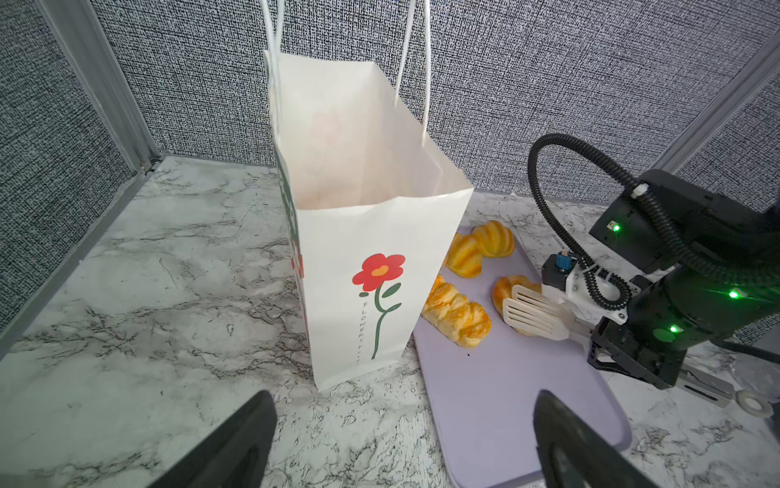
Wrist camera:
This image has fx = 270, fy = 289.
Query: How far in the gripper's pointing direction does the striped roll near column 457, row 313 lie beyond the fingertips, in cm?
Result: 23.0
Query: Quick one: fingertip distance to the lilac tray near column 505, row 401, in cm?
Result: 32.1
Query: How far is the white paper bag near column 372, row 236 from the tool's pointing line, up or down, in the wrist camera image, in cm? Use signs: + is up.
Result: +2.2
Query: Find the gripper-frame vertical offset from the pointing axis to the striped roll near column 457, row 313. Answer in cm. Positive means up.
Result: -15.2
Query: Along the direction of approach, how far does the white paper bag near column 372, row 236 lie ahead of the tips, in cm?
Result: 8.3
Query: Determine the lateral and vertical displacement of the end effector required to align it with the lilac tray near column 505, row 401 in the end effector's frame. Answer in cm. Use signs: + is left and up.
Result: [-13.8, -23.5]
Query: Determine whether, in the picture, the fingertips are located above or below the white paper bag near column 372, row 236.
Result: below
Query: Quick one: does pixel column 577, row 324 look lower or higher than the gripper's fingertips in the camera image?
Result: higher
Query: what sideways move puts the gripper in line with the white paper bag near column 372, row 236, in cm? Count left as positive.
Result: +1.5
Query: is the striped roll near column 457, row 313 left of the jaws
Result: no
